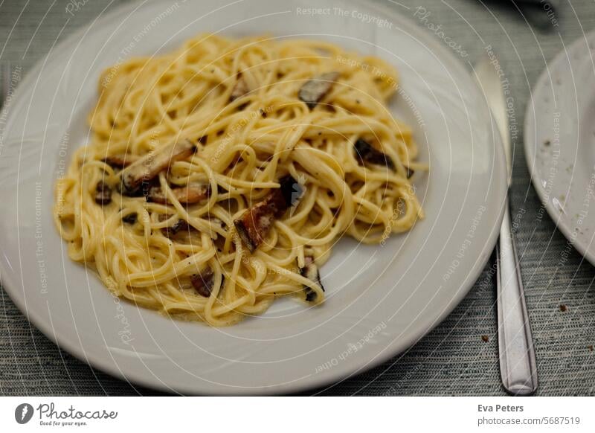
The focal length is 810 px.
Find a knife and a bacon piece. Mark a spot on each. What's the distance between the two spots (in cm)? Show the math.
Knife: at (508, 262), depth ≈ 42.2 cm
Bacon piece: at (153, 165), depth ≈ 45.0 cm
Offset in the image plane ≈ 19.8 cm
Depth offset = 45.0 − 42.2 = 2.8 cm
Distance = √(offset in the image plane² + depth offset²) = √(19.8² + 2.8²) = 20.0 cm
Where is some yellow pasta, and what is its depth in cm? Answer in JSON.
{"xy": [236, 172], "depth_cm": 44.9}
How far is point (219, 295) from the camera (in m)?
0.429
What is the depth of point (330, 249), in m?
0.443
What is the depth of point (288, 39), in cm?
49.9
